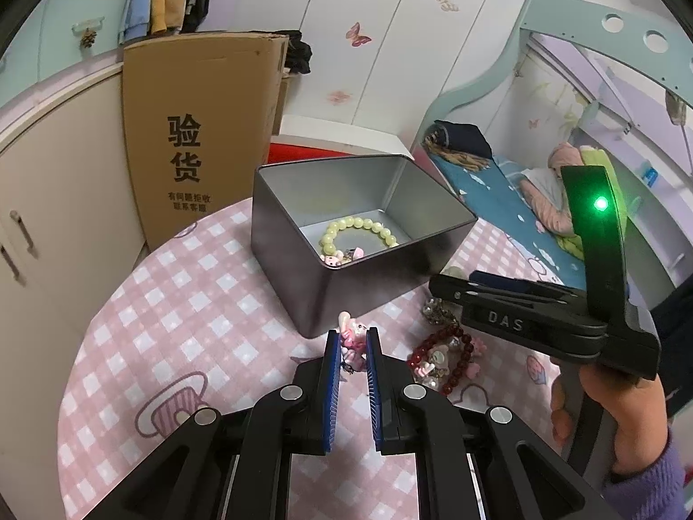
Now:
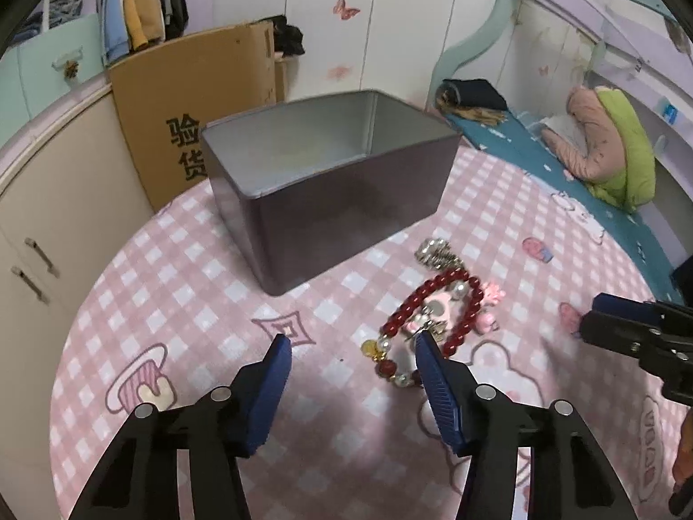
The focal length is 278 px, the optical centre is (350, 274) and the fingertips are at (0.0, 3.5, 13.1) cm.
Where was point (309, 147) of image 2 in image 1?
[340, 199]
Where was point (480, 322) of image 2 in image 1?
[469, 370]
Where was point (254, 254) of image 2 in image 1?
[305, 303]
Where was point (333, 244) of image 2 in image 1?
[361, 298]
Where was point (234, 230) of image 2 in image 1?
[268, 268]
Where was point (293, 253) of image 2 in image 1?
[333, 304]
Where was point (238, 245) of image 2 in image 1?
[272, 284]
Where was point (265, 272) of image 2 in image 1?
[308, 317]
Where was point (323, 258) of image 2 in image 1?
[353, 309]
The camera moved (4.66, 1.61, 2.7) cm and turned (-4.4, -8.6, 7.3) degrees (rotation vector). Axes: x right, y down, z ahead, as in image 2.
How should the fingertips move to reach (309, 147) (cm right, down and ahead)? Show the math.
Match in image 1: (340, 199)
Lens distortion: small
With the camera's turn undone = (340, 199) rotated by (4.4, 8.6, -7.3) degrees = (371, 175)
Shift in x = 371 − 309 = 62 px
Pixels from centre = 371 − 350 = 21 px
Depth = (focal length × move right − pixels from centre × move ahead) / shift = (278 × 4.66 − 21 × 2.7) / 62 = (1295.48 − 56.7) / 62 = 1238.78 / 62 = 20.0 cm
Right of the camera ≈ -3.3 cm
Down from the camera ≈ -9.9 cm
Offset = (right, down, depth) − fingertips = (-3.3, -9.9, 20.0) − (0.0, 3.5, 13.1) = (-3.3, -13.4, 6.9) cm
Between the fingers? no
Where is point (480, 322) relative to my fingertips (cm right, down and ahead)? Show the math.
Match in image 1: (469, 370)
Lens distortion: too large to triangulate
Depth ≈ 14.1 cm
Right of the camera ≈ 7.2 cm
Down from the camera ≈ 2.7 cm
Offset = (right, down, depth) − fingertips = (7.2, 2.7, 14.1) − (0.0, 3.5, 13.1) = (7.2, -0.8, 1.0) cm
Between the fingers? no
